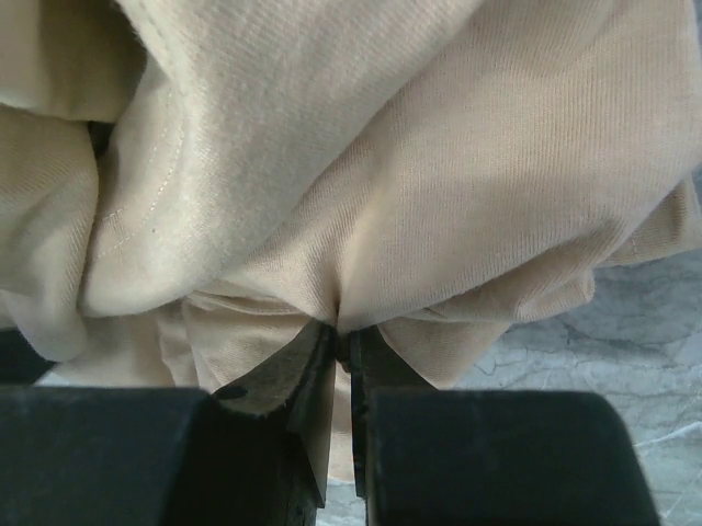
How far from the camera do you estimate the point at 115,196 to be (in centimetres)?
11.6

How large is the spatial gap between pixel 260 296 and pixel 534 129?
95 mm

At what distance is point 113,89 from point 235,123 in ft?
0.160

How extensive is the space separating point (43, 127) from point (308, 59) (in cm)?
7.2

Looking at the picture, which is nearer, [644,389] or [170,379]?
[644,389]

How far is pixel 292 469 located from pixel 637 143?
0.091 m

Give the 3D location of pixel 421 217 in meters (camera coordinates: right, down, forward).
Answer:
(0.015, -0.010, 0.102)

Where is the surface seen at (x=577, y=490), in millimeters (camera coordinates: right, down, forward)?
(15, 16, 29)

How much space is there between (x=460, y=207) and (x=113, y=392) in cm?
8.2

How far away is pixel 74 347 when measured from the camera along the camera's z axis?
0.144 meters

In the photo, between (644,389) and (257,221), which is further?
(644,389)

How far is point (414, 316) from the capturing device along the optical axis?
128 mm

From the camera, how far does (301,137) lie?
88 millimetres

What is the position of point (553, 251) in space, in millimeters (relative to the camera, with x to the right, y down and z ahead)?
(47, -2, 105)

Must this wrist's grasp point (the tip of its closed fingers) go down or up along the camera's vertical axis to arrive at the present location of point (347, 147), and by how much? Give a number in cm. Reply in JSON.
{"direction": "up", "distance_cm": 4.6}

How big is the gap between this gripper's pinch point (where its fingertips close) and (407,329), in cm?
2.6

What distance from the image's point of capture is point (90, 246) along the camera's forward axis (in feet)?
0.399

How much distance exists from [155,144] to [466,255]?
3.17 inches

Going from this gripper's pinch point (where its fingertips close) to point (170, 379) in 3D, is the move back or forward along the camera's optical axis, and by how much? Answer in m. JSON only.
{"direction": "forward", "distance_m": 0.026}

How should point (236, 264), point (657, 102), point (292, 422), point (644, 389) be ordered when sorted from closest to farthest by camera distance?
point (292, 422), point (657, 102), point (236, 264), point (644, 389)

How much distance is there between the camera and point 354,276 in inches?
4.45

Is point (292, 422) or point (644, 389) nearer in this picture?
point (292, 422)

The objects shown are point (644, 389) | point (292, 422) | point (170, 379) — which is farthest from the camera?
point (170, 379)

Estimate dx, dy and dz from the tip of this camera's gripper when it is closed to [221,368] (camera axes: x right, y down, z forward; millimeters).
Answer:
(-43, 19, 1)

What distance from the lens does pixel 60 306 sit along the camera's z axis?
127mm

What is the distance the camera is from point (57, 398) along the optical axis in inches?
1.32

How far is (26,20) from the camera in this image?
83mm
